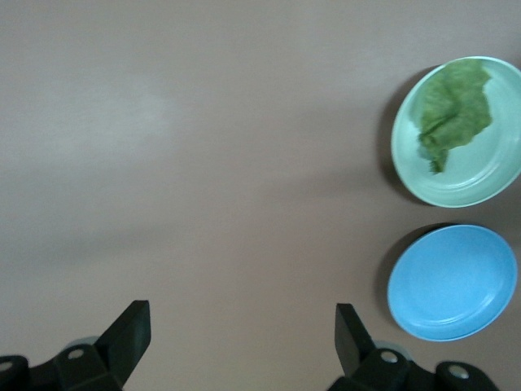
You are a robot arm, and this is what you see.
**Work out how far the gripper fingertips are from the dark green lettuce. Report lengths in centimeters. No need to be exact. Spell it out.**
Forty centimetres.

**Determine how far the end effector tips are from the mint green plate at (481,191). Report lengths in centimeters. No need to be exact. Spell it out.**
Forty-three centimetres.

